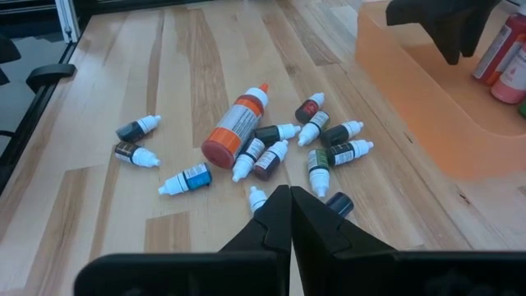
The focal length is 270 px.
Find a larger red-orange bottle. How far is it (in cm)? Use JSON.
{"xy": [231, 134], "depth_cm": 25.4}
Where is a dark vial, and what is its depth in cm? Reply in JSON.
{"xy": [340, 204], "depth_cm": 21.8}
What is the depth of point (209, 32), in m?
0.459
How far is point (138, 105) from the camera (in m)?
0.337
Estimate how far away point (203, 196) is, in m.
0.247
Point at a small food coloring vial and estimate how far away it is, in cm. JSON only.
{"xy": [130, 152], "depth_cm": 26.1}
